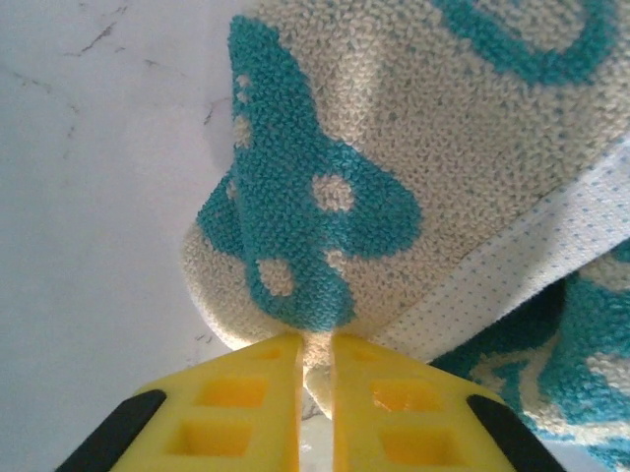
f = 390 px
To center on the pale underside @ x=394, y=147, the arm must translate right.
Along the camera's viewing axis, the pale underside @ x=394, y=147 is 6.3 cm out.
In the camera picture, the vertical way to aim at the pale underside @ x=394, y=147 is up.
